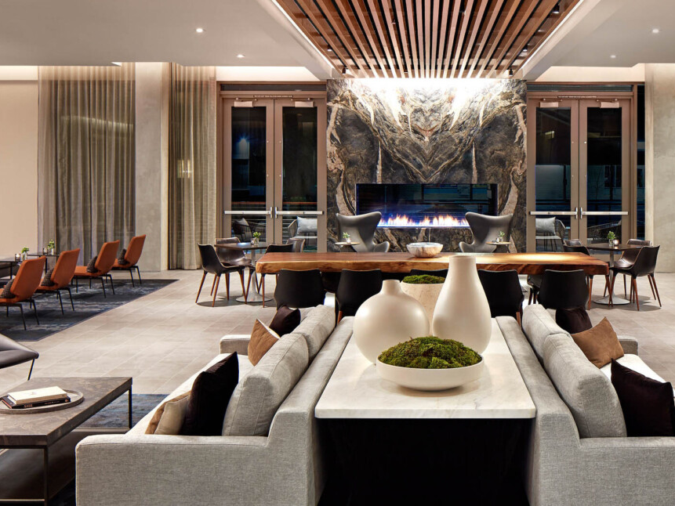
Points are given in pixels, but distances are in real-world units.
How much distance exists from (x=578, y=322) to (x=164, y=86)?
10139 millimetres

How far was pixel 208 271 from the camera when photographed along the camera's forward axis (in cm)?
1021

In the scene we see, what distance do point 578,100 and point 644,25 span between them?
4.97m

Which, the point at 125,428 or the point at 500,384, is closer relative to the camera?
the point at 500,384

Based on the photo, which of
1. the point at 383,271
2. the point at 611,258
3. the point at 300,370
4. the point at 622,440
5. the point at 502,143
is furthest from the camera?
the point at 502,143

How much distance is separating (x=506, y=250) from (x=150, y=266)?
6544 millimetres

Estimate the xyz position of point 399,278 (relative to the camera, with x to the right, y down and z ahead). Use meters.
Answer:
(0.61, 0.25, 7.96)

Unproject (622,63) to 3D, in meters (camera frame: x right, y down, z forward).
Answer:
(3.91, -2.60, 10.91)

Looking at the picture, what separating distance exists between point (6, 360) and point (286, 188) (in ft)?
29.0

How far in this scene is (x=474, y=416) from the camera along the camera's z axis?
305 cm

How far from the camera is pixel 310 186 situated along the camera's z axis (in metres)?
13.7

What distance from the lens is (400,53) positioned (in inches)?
396

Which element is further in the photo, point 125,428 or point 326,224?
point 326,224

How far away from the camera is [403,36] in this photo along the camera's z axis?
8.58 metres

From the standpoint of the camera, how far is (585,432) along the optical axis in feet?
9.90

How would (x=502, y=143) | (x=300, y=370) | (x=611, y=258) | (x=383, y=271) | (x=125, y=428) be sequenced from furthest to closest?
(x=502, y=143) → (x=611, y=258) → (x=383, y=271) → (x=125, y=428) → (x=300, y=370)

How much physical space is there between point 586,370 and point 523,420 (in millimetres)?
473

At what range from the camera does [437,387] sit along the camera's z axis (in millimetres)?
3178

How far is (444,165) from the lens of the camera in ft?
42.4

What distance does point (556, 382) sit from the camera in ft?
11.3

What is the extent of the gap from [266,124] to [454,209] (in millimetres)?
3420

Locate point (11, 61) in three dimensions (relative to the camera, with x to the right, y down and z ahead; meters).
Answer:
(-4.41, -2.61, 11.73)

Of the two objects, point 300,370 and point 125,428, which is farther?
point 125,428
